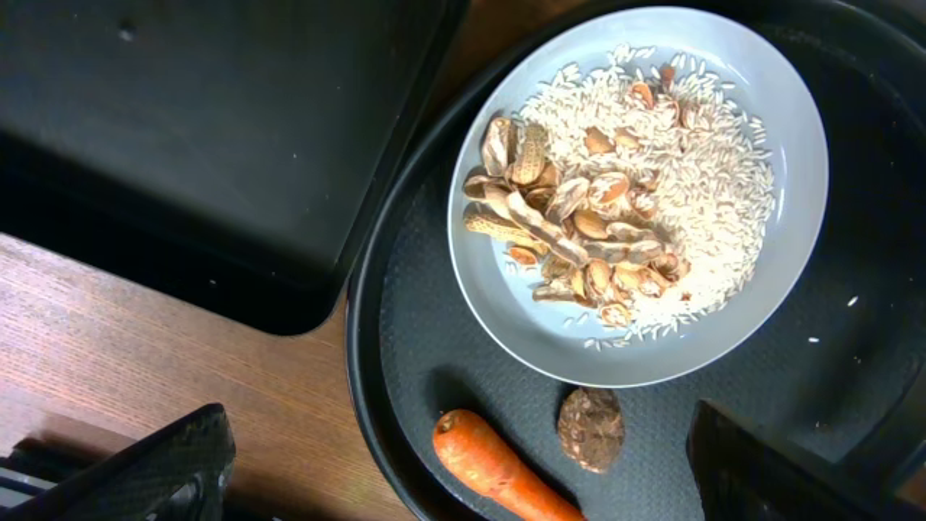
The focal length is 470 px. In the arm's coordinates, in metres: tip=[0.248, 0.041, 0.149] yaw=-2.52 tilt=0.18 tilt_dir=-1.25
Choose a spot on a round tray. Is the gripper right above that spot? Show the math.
Round tray: at (818, 390)
Spot straight below the gripper: (448, 253)
Gap right in the picture ≈ 0.229 m
Gap up in the picture ≈ -0.094 m
Picture right, in the arm's axes = (cos(yaw), sin(yaw)) = (cos(-2.52), sin(-2.52)) = (-0.813, -0.582)
Picture up, in the arm's axes = (-sin(yaw), cos(yaw)) = (0.582, -0.813)
Move = gap right · picture right + gap up · picture up = 0.229 · (-0.813, -0.582) + (-0.094) · (0.582, -0.813) = (-0.241, -0.057) m
Goal = tip + move = (0.248, 0.041) + (-0.241, -0.057) = (0.007, -0.016) m
Distance to move = √((-0.241)² + (-0.057)²) = 0.248 m
Lined up (within 0.02 m)? 0.248 ≥ 0.02, so no
